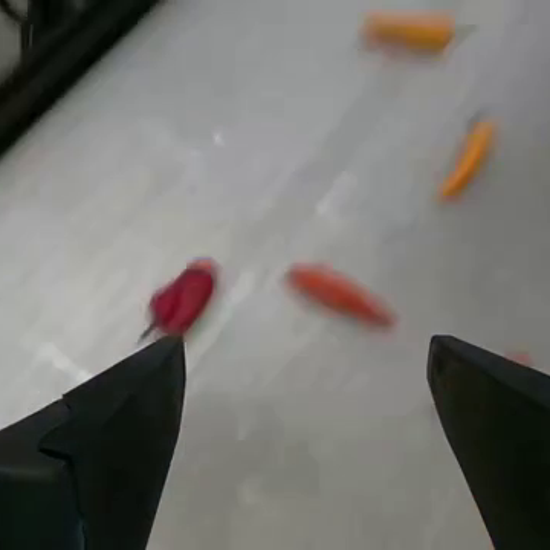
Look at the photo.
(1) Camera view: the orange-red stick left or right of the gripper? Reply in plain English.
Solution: I'd say right.
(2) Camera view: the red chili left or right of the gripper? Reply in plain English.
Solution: Pretty sure it's left.
